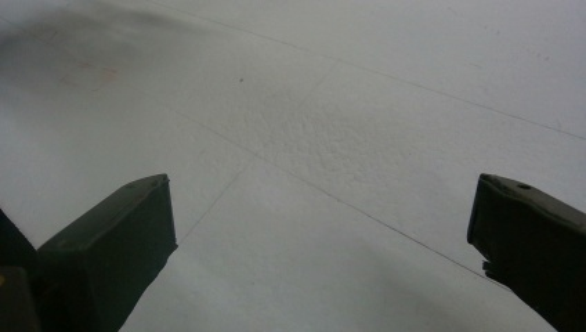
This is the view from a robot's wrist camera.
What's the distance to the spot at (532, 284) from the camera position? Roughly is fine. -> 7 cm
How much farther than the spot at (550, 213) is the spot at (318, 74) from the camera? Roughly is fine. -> 14 cm
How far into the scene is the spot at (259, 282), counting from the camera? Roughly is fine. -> 14 cm
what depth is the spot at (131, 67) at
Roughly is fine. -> 24 cm
